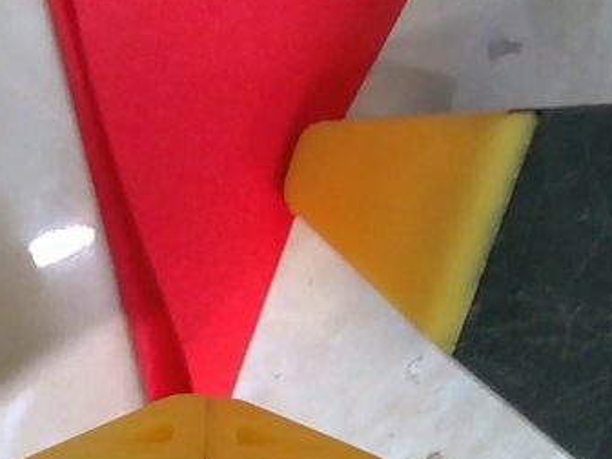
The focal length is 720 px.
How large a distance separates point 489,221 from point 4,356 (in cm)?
6.9

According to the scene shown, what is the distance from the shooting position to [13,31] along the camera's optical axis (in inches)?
3.30

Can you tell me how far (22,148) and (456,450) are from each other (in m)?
0.16

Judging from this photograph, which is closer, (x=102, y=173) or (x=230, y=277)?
(x=102, y=173)

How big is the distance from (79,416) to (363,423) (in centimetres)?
8.1

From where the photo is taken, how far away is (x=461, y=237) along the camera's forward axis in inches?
3.91

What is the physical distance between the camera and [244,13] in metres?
0.11

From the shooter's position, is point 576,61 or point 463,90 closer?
point 463,90

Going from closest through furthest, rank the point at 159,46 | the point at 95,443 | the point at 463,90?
1. the point at 95,443
2. the point at 159,46
3. the point at 463,90

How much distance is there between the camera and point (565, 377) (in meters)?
0.10

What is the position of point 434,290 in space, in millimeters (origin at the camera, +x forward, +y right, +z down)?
(101, 17, 8)

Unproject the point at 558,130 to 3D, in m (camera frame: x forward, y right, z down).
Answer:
(0.096, 0.032, -0.013)

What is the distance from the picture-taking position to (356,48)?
13.1 centimetres

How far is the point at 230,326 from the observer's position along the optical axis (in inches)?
5.06

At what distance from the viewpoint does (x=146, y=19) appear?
96 mm

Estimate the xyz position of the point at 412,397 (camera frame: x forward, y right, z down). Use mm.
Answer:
(187, 26, 41)

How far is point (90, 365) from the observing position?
0.11 m

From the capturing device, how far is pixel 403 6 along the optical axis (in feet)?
0.46

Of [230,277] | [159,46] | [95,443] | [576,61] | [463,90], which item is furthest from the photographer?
[576,61]

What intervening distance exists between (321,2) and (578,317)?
0.207 feet

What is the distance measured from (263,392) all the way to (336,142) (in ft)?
0.18

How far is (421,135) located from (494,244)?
0.061ft
